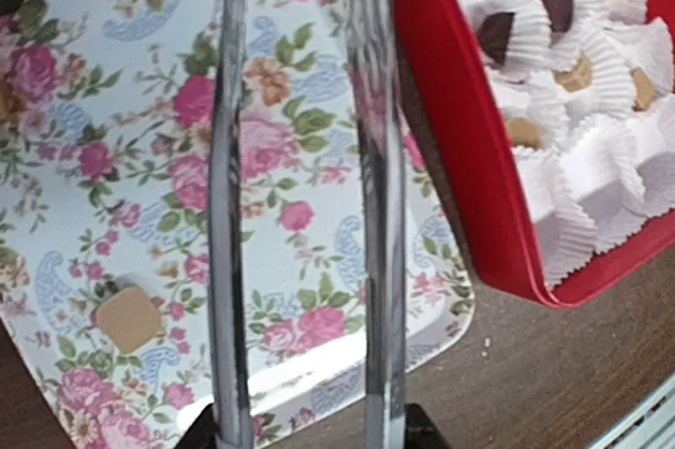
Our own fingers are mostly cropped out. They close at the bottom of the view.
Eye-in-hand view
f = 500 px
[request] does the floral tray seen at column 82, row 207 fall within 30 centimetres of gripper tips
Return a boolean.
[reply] True
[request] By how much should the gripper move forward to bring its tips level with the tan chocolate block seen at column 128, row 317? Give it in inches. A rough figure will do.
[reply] 4
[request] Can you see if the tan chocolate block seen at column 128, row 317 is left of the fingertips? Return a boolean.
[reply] True
